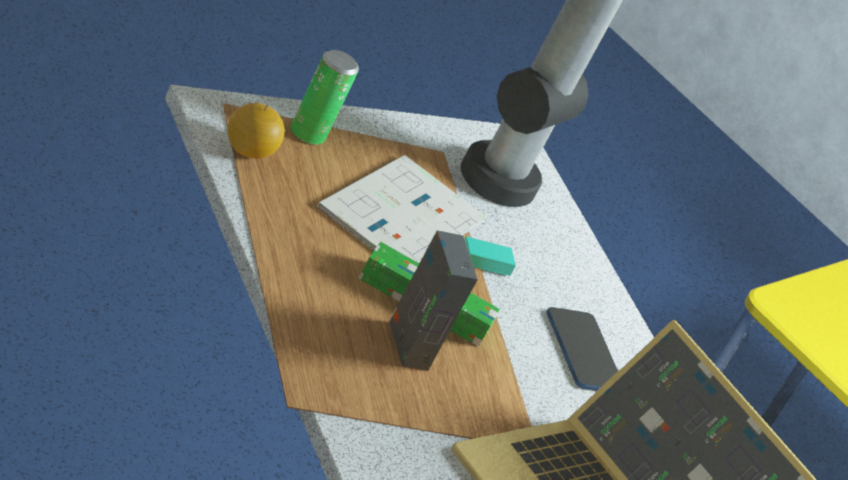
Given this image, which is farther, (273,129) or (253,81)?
(253,81)

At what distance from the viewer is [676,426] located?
300.5 centimetres

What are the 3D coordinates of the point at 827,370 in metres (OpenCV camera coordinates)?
(0.735, 0.238, 4.341)

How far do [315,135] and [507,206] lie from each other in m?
0.31

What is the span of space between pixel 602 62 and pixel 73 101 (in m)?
1.57

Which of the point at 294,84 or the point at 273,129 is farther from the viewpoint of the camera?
the point at 294,84

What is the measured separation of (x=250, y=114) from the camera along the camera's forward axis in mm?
3220

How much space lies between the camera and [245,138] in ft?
10.55

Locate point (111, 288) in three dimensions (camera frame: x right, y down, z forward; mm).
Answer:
(-584, 91, 4449)

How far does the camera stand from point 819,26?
222.08 inches

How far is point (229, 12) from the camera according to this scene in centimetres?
538.2

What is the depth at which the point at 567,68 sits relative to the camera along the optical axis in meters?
3.32

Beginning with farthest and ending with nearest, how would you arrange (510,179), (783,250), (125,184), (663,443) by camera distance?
(783,250)
(125,184)
(510,179)
(663,443)

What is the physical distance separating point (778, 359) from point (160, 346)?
1493 millimetres

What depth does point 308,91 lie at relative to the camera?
10.863 feet

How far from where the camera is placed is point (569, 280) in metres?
3.35

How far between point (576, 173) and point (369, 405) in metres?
2.56
